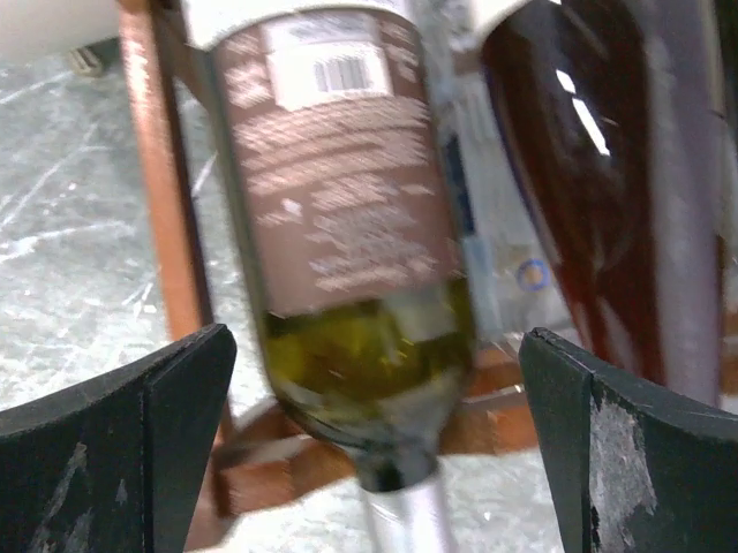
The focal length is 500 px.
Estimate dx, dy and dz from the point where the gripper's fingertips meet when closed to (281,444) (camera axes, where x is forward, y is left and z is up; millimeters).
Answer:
(28, 33, -41)

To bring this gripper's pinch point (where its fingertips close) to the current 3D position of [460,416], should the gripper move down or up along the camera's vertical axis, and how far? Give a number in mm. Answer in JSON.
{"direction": "down", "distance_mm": 32}

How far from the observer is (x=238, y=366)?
42.8 cm

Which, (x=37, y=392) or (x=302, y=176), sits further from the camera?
(x=37, y=392)

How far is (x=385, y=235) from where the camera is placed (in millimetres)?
136

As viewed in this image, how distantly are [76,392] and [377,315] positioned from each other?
72 millimetres

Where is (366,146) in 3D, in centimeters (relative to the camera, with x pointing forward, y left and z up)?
(13.5, 0.1, 3.5)

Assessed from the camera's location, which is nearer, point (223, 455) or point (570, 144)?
point (570, 144)

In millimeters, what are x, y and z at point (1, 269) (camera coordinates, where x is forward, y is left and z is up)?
(441, 313, 6)

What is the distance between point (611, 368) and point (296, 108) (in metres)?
0.100

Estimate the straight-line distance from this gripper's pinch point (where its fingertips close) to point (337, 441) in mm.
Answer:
37

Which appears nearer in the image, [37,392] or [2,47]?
[2,47]

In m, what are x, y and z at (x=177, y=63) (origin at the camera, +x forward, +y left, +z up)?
(0.214, 0.081, 0.090)

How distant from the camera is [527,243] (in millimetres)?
254

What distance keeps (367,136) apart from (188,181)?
3.79 inches

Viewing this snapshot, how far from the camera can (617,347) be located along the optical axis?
16.1cm

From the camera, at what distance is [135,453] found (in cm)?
9.6

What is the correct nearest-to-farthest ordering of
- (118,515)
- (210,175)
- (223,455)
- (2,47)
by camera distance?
(118,515)
(223,455)
(2,47)
(210,175)

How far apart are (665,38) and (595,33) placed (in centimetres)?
2.0

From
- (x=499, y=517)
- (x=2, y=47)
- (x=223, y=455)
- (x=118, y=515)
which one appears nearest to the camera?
(x=118, y=515)

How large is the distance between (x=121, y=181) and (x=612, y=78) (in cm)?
41.9

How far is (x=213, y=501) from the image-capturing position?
158mm

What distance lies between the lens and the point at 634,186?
14.8 cm

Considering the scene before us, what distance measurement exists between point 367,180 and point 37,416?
8.9 centimetres

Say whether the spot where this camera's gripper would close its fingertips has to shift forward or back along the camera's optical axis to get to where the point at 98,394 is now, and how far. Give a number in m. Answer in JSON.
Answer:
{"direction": "back", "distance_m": 0.057}

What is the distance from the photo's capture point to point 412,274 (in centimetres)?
13.9

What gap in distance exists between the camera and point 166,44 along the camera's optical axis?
20.5 cm
